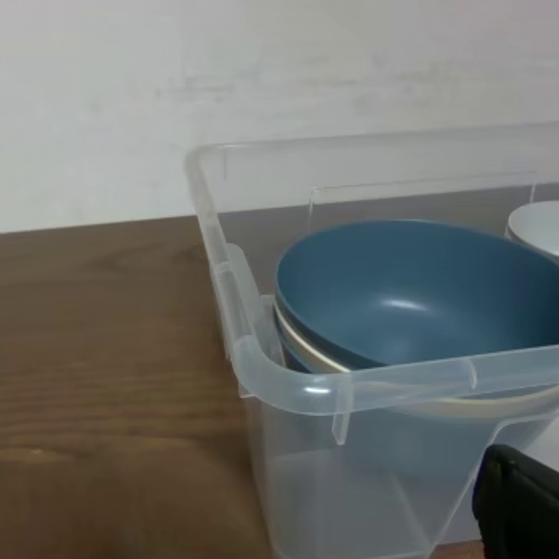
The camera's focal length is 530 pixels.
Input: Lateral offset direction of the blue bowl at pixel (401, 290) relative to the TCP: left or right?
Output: right
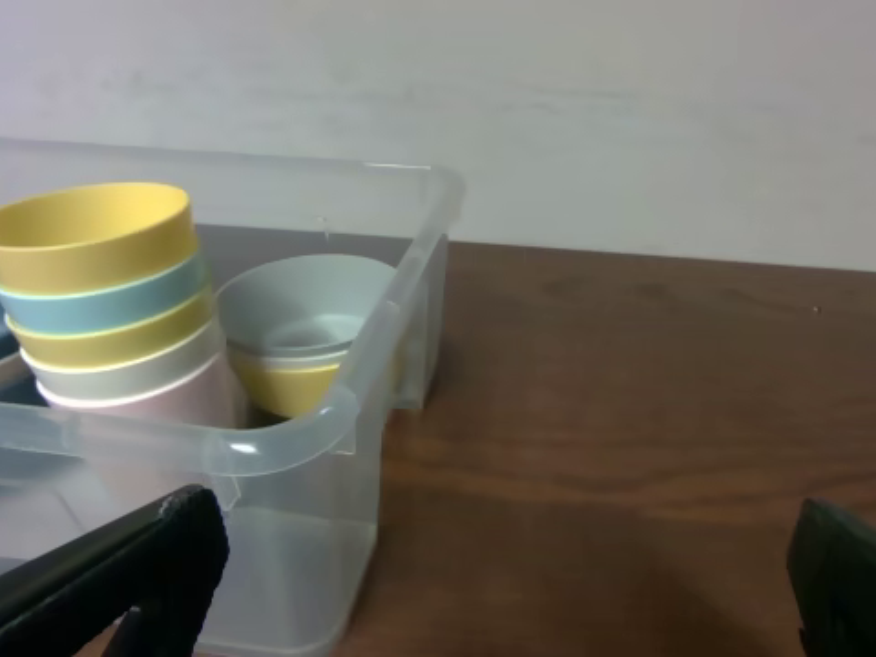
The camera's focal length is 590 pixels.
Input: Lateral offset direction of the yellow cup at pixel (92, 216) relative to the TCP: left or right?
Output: left
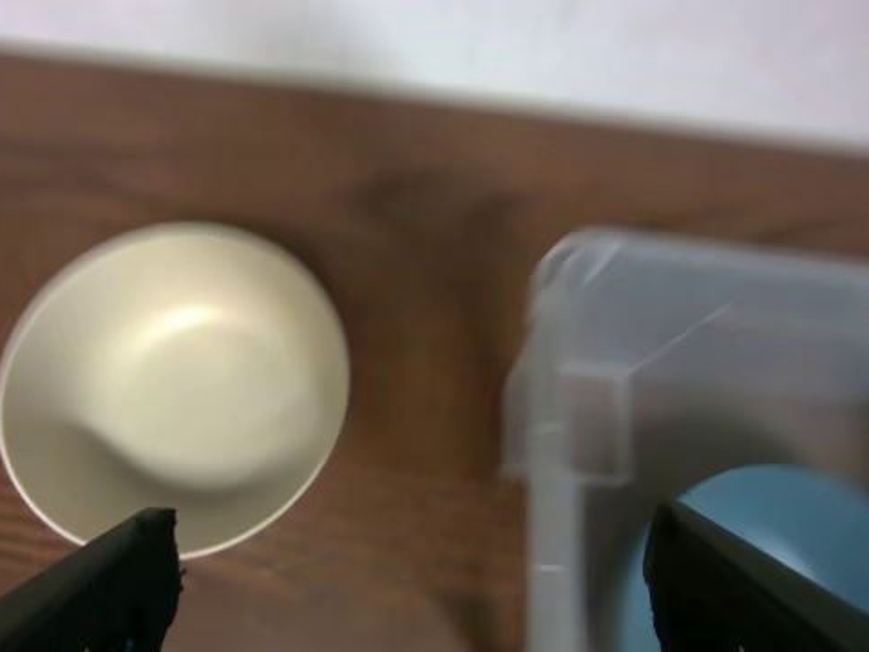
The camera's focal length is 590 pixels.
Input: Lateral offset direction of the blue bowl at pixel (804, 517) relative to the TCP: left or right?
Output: right
